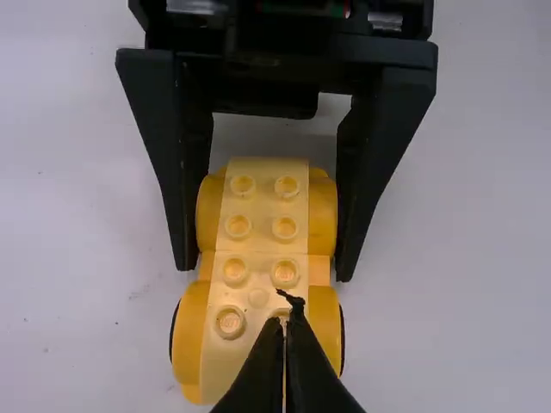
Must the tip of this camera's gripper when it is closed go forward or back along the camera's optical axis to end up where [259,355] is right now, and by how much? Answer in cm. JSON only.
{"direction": "back", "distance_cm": 2.6}

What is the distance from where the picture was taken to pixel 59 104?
0.201 meters

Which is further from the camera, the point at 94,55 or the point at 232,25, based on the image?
the point at 94,55

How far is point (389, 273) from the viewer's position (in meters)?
0.153

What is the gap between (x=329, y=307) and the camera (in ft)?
0.373

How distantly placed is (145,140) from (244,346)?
0.075 m

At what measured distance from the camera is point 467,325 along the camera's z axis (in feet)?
0.468

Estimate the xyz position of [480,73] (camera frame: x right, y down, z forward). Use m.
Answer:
(0.127, -0.087, 0.213)

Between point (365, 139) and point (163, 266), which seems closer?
point (365, 139)

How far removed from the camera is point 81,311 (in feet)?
0.476

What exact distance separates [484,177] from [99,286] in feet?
0.650

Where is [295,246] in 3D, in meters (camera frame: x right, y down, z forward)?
(0.005, 0.013, 0.120)

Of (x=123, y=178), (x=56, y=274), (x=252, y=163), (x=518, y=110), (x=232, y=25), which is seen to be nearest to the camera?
(x=232, y=25)

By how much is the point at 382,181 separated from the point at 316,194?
0.025 metres

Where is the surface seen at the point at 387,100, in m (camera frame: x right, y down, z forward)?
(0.033, -0.035, 0.105)

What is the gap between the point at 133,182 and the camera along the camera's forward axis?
0.575 feet

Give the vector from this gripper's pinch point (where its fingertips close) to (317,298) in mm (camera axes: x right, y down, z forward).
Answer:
(11, -4, 21)

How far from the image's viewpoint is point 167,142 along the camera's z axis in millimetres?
112

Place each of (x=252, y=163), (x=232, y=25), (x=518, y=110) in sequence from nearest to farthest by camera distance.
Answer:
(x=232, y=25), (x=252, y=163), (x=518, y=110)

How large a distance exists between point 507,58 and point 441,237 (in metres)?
0.145

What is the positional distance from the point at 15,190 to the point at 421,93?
0.647 feet

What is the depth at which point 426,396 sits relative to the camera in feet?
0.429

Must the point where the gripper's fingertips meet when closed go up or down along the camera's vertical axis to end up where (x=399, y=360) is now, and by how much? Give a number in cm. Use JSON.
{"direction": "down", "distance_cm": 2.7}

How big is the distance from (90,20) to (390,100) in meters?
0.238

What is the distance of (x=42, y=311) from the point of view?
0.145 metres

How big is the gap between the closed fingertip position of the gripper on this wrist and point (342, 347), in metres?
0.031

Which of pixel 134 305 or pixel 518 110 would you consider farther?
pixel 518 110
